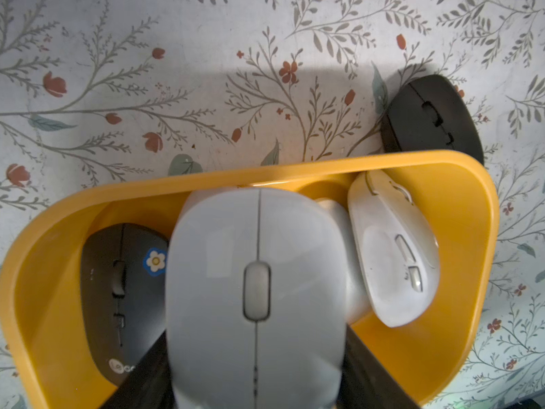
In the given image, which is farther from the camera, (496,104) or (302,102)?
(496,104)

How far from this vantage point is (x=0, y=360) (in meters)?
0.138

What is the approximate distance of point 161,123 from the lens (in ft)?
0.441

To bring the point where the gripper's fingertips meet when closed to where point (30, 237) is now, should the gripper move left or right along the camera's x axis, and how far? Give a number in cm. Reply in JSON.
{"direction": "left", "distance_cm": 7.7}

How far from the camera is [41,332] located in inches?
3.55

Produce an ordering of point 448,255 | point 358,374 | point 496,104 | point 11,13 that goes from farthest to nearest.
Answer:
point 496,104 → point 448,255 → point 11,13 → point 358,374

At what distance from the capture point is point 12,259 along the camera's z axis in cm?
7.4

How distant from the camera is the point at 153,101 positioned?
0.130 metres

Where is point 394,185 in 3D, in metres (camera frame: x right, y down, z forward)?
(0.075, -0.011, 0.150)

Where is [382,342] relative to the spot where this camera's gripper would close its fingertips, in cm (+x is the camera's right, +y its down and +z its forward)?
(9.2, 5.0, 9.1)

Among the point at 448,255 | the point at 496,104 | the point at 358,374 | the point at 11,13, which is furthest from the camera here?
the point at 496,104

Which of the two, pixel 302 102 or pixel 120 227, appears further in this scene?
pixel 302 102

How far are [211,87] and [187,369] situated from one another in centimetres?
13.5

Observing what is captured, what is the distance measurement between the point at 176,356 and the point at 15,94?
0.505ft

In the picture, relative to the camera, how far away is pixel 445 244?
162 millimetres

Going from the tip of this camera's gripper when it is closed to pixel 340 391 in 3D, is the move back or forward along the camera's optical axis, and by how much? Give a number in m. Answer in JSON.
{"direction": "back", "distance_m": 0.018}

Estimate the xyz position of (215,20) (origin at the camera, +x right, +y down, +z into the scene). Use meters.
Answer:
(-0.034, -0.100, 0.130)

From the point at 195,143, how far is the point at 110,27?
0.232 feet

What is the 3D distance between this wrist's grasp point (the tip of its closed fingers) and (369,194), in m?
0.096

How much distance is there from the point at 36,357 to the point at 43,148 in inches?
3.98

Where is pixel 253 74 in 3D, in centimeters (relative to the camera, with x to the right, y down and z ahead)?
(-1.2, -7.6, 14.3)

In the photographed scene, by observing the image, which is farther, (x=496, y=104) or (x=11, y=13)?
(x=496, y=104)

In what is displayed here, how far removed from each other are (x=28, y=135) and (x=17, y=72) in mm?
30

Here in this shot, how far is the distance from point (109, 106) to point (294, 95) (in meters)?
0.113

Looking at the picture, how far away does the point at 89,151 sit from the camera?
0.416 feet

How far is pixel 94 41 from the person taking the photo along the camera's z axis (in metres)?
0.116

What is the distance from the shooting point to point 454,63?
0.182m
